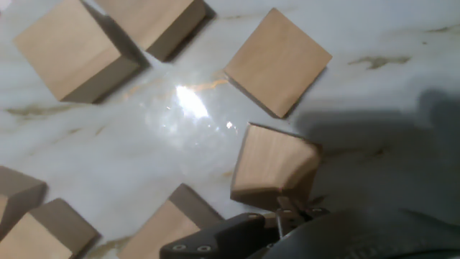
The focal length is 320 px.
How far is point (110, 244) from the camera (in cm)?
31.2
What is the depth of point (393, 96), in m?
0.30
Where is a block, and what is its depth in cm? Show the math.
Location: (278, 62)
Opposite edges: (250, 96), (303, 32)
Apparent size = sqrt((303 - 250)**2 + (96 - 32)**2) = 83 px
Actual size ~ 6.2 cm
Depth = focal length * actual size / apparent size = 320 * 6.2 / 83 = 23.9 cm
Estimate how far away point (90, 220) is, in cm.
31.1
